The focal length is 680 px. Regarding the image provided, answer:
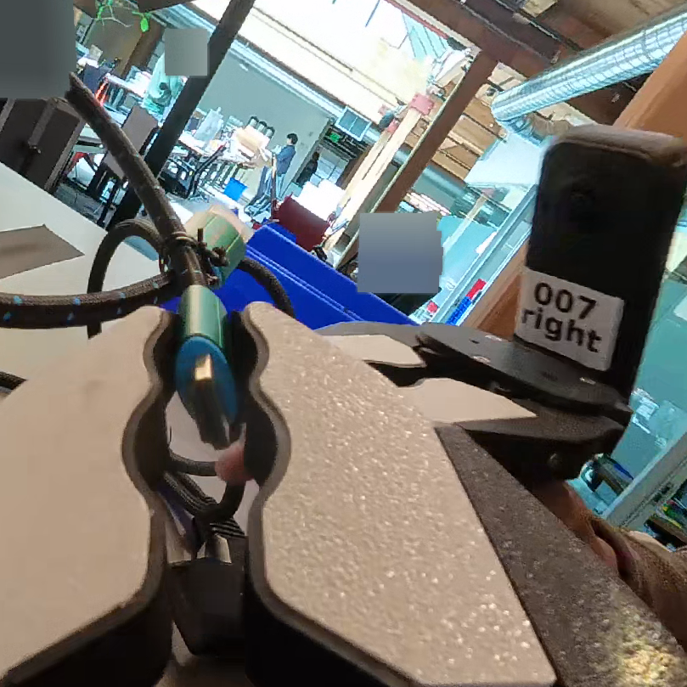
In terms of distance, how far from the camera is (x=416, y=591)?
0.074 m

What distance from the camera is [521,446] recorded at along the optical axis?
0.202 m

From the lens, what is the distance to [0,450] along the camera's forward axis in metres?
0.083

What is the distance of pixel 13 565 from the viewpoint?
0.068 meters

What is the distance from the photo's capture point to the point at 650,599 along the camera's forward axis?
363 millimetres

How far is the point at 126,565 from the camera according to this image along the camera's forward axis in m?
0.071

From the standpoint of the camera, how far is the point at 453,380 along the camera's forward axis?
0.748ft

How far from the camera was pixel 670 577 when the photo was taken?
0.382m
